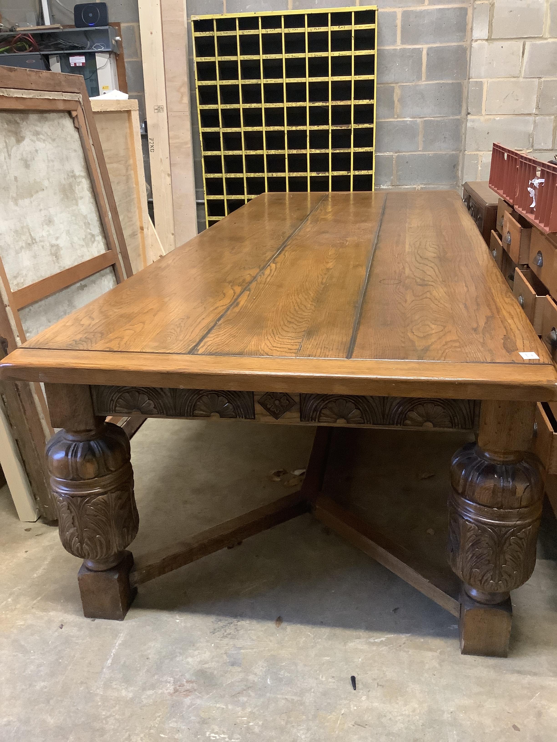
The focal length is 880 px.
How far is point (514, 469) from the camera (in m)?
2.097
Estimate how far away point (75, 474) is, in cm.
225.4
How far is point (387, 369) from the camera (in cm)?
198.8
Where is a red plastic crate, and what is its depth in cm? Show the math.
Location: (503, 172)
Edge pixels: (502, 145), (506, 200)
Size in pixels = √((506 − 502)² + (200 − 145)²) = 55 px
Real size ≈ 21.0 cm
Depth = focal length × real size / size in pixels = 880 × 21.0 / 55 = 336.0 cm
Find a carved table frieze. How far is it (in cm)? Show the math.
Location: (284, 407)
Edge pixels: (94, 398), (477, 413)
Size in pixels = √((477 − 94)² + (413 − 398)²) = 383 px
Real size ≈ 92.9 cm
Depth = focal length × real size / size in pixels = 880 × 92.9 / 383 = 213.5 cm
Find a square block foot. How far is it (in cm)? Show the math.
Location: (484, 627)
Edge pixels: (463, 590), (495, 656)
Size in pixels = √((495 − 463)² + (656 − 590)²) = 73 px
Real size ≈ 18.9 cm
Depth = focal length × real size / size in pixels = 880 × 18.9 / 73 = 227.8 cm
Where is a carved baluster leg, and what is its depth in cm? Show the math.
Location: (493, 523)
Edge pixels: (482, 654), (504, 403)
Size in pixels = √((504 − 482)² + (654 − 403)²) = 252 px
Real size ≈ 61.4 cm
Depth = focal length × real size / size in pixels = 880 × 61.4 / 252 = 214.4 cm
